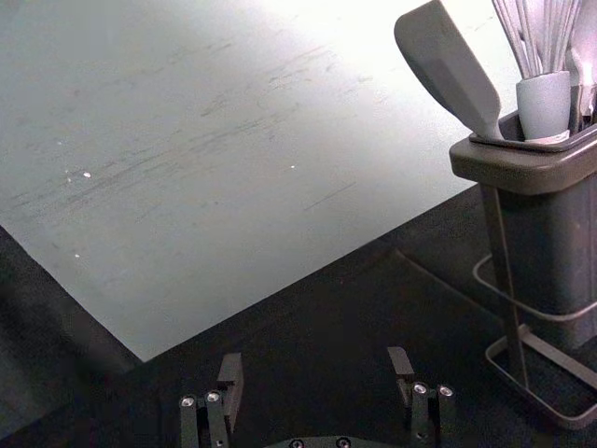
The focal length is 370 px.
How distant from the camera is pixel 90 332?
21.86 inches

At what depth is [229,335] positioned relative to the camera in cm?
47.6

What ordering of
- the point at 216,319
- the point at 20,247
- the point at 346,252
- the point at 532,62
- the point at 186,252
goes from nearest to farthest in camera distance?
1. the point at 532,62
2. the point at 20,247
3. the point at 186,252
4. the point at 216,319
5. the point at 346,252

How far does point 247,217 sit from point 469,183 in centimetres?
52.2

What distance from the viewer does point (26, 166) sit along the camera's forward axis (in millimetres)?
557

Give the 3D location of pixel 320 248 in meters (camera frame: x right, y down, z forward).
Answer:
(0.042, 0.063, 0.768)

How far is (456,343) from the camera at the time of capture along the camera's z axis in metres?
0.353

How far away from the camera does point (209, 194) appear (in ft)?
2.167

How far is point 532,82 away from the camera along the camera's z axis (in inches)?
7.87

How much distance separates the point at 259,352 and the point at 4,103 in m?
0.509

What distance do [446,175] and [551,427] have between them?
0.625 m

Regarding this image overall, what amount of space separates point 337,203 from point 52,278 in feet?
1.652

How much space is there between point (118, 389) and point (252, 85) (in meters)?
0.494

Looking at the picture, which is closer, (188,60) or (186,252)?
(188,60)

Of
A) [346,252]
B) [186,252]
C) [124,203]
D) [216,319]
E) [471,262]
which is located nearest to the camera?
[471,262]

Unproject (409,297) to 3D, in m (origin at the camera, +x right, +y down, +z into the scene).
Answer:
(0.124, 0.090, 0.419)

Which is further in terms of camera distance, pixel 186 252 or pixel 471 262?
pixel 186 252

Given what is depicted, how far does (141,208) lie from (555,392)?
1.980 ft

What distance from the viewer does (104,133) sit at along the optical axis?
57.9 centimetres

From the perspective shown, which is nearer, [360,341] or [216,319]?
[360,341]

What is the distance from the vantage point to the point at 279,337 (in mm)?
437

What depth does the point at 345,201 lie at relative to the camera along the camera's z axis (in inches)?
29.79

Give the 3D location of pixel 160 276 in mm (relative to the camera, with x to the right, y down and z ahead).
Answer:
(-255, 107, 673)
